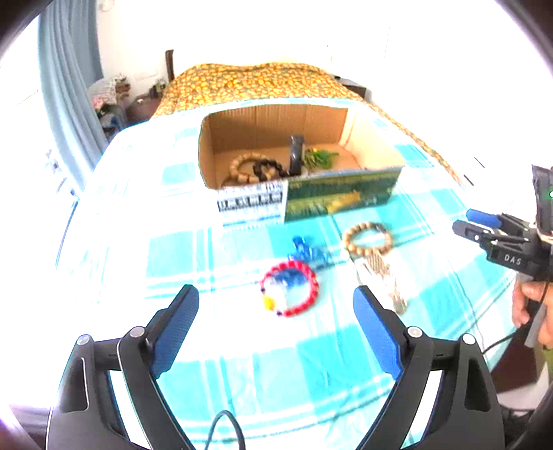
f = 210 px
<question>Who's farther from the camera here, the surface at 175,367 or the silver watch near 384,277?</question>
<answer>the silver watch near 384,277</answer>
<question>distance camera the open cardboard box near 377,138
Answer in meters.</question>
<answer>0.323 metres</answer>
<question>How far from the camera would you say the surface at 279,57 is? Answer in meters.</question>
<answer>1.691 metres</answer>
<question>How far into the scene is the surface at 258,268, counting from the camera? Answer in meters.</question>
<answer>0.254 metres</answer>
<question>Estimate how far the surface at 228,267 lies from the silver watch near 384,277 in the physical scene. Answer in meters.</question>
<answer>0.197 metres</answer>
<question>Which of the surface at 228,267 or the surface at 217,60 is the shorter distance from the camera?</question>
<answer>the surface at 228,267</answer>
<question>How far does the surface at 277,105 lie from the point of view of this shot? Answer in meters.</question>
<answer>0.341 metres</answer>
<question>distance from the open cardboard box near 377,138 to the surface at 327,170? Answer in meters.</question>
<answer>0.112 metres</answer>
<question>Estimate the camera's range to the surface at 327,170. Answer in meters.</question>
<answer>0.369 metres</answer>
